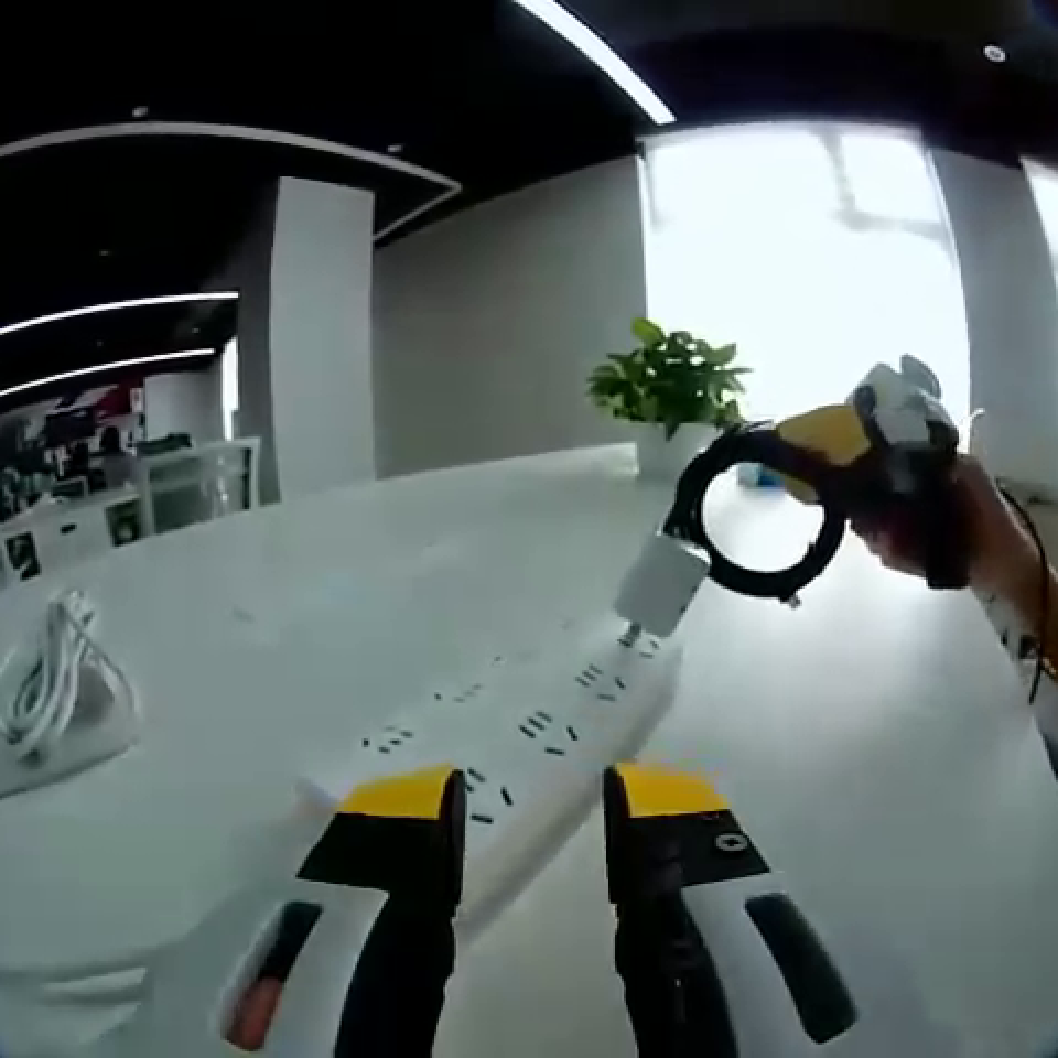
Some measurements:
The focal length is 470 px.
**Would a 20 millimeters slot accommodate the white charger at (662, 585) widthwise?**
No

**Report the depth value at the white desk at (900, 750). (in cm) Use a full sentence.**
Measured from the camera, the white desk at (900, 750) is 17 centimeters away.

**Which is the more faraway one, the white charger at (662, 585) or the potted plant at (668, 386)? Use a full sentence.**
From the camera's viewpoint, the farther of the white charger at (662, 585) and the potted plant at (668, 386) is the potted plant.

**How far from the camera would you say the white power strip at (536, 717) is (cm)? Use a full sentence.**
The camera is separated from the white power strip at (536, 717) by 19 centimeters.

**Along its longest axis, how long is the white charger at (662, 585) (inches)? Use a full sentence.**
Measured along its longest side, the white charger at (662, 585) is about 2 inches.

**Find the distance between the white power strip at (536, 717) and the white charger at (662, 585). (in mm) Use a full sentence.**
A straight line from the white power strip at (536, 717) to the white charger at (662, 585) would be 89 millimeters long.

